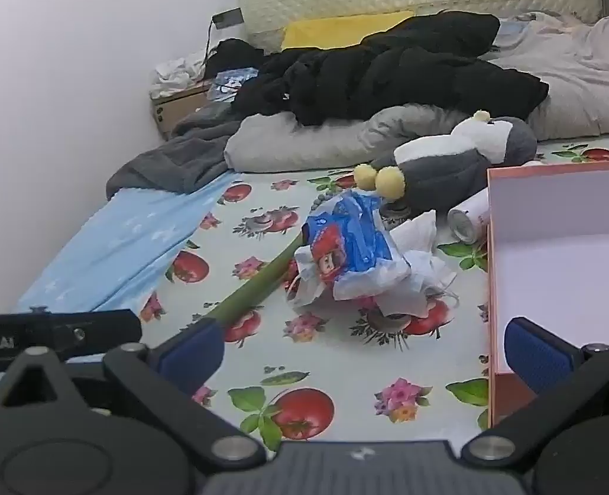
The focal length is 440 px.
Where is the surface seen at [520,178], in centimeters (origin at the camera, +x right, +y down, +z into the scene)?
(28.6, -9.1, 53.0)

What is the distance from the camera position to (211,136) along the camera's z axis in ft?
4.006

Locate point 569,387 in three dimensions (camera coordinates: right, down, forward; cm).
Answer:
(4.7, 2.7, 6.7)

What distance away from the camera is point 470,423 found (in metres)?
0.386

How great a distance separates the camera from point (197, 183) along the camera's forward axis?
1038 millimetres

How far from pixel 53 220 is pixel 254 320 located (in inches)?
50.92

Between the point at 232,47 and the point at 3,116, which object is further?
the point at 232,47

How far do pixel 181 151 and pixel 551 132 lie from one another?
0.949 meters

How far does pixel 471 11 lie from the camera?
1.764 m

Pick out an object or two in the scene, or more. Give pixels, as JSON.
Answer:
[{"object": "orange cardboard box", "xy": [500, 289]}]

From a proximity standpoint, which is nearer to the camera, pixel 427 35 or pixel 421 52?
pixel 421 52

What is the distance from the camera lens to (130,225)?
970 mm

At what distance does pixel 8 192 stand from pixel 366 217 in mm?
1407

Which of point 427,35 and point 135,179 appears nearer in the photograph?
point 427,35

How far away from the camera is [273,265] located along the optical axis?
2.198ft

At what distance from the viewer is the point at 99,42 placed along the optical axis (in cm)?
165.1

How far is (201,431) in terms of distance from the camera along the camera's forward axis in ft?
0.207

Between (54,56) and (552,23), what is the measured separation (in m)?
1.847
